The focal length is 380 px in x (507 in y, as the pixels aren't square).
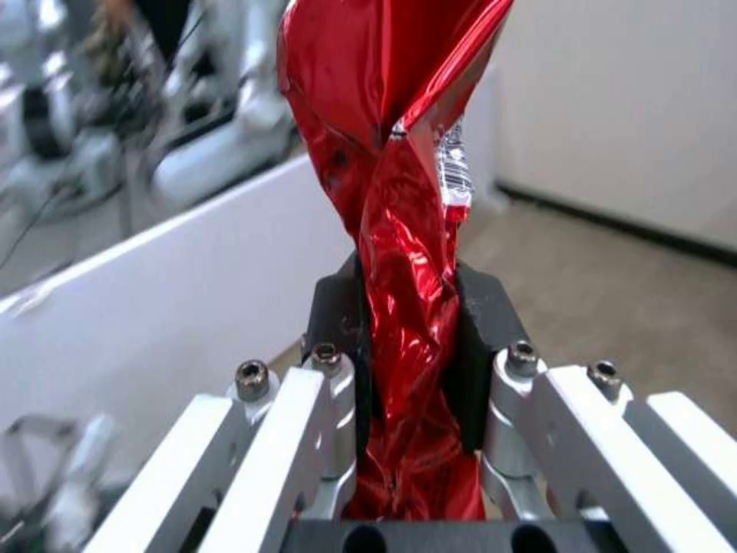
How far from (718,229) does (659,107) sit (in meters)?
0.342

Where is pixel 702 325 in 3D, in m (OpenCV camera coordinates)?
(0.929, 0.098, 1.037)

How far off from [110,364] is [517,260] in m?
1.226

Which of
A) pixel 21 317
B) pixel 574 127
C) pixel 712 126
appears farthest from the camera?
pixel 574 127

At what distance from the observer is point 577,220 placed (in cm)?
147.7

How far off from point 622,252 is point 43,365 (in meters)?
1.645

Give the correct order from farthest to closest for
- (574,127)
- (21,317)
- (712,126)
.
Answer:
(574,127) → (712,126) → (21,317)

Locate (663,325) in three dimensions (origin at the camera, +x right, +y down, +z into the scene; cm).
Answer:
(83.3, 10.0, 105.2)

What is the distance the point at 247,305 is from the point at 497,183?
122.1 cm

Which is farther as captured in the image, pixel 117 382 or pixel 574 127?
pixel 574 127

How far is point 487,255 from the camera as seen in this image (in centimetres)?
137.2

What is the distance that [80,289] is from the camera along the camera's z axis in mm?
759

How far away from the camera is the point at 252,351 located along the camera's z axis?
1.051 meters

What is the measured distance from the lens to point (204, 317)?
942 mm

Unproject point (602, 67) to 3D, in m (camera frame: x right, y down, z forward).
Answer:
(0.788, -0.535, 1.256)

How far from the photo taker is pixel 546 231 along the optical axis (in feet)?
4.735

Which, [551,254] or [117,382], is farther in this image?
[551,254]

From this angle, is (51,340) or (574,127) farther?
(574,127)

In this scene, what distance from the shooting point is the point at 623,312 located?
110.1 cm

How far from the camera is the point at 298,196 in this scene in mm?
1039

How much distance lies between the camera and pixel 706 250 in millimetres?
1213

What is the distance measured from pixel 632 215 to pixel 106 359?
164.6cm

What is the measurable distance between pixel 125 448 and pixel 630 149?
165.6cm
